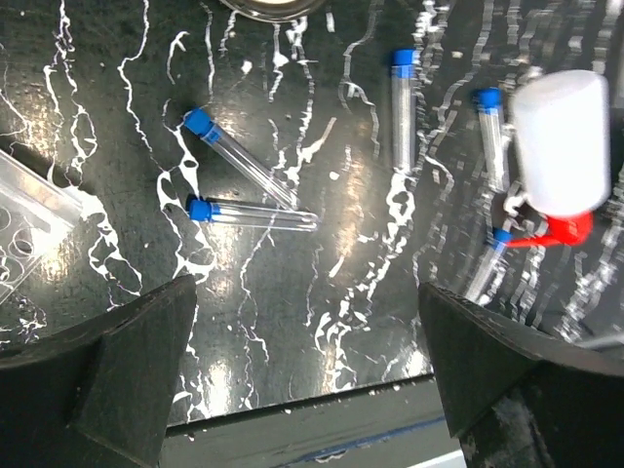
<question>Along the gripper's pointing direction, would the tube at 198,122 lie beyond a 9 in advance? Answer yes or no.</question>
<answer>no</answer>
<question>Do we move right or left to line up with the tube at 198,122?</question>
<answer>left</answer>
